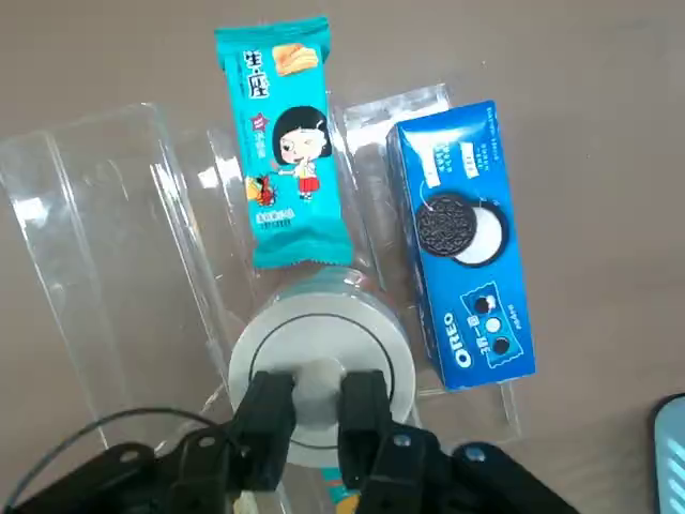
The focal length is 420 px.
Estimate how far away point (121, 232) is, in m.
0.329
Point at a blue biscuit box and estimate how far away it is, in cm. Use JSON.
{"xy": [445, 155], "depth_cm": 24.8}
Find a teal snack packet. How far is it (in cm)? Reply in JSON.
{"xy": [272, 63], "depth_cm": 20.0}
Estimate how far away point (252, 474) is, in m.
0.112
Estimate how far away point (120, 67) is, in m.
0.311
